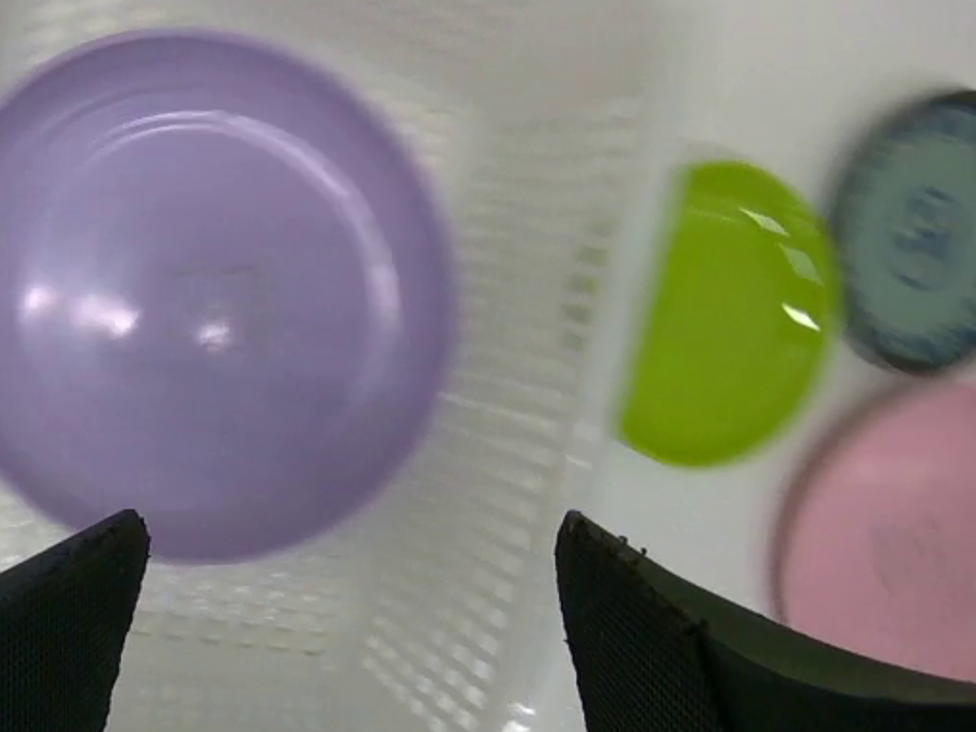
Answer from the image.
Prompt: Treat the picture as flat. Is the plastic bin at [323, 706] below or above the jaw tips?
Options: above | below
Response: below

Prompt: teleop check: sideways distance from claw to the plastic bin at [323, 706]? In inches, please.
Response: Left: 0.7 in

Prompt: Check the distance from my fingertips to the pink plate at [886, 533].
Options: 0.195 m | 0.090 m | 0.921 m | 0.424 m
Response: 0.424 m

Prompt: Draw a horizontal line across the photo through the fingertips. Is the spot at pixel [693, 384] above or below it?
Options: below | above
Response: above

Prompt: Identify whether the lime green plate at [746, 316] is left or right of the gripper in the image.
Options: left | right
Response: right

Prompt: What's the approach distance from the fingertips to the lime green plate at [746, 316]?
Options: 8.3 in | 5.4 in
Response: 8.3 in

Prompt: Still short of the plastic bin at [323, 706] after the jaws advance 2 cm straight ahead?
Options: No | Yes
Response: Yes

